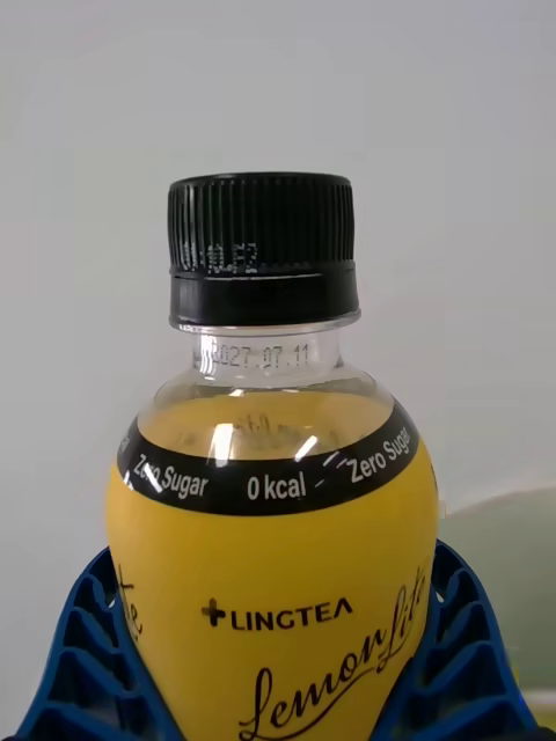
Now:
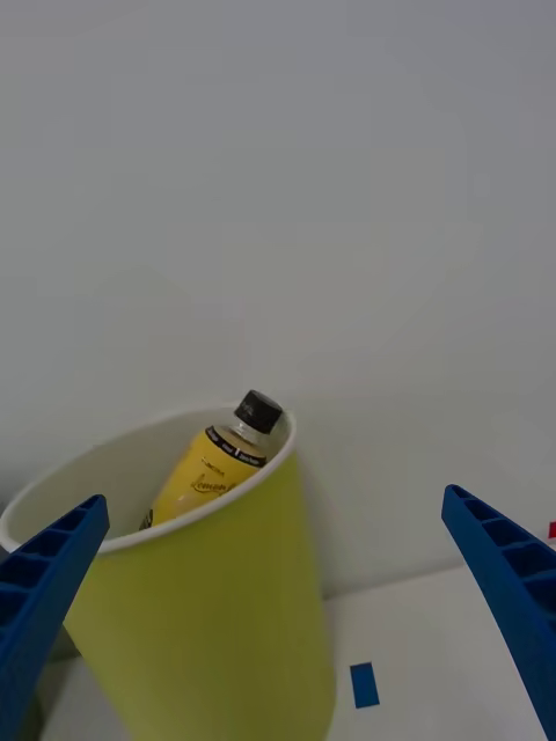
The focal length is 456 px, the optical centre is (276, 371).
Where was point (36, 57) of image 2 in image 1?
[332, 154]
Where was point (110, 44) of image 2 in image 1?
[401, 122]
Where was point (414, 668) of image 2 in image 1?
out of view
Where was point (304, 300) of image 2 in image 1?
out of view
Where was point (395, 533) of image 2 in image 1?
out of view
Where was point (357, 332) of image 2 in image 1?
out of view
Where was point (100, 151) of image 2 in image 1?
[394, 224]
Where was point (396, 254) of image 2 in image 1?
out of view
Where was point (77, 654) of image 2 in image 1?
out of view
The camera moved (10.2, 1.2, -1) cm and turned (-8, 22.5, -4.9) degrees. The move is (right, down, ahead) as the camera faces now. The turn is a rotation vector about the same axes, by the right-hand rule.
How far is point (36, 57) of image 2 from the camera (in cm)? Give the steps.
Same point in image 1: (332, 154)
Lens distortion: small
Without the rotation = (332, 154) rotated by (8, -22.5, 4.9) degrees = (170, 61)
Disparity in x = 170 - 36 = 134 px
Pixels from centre = 170 - 276 = -106 px
Depth = (focal length * move right - pixels from centre * move ahead) / disparity = (456 * 10.2 - (-106) * (-1)) / 134 = (4651.2 - 106) / 134 = 4545.2 / 134 = 33.9 cm
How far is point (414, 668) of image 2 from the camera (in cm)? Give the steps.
Same point in image 1: out of view, so can't triangulate
Estimated depth: about 36.5 cm
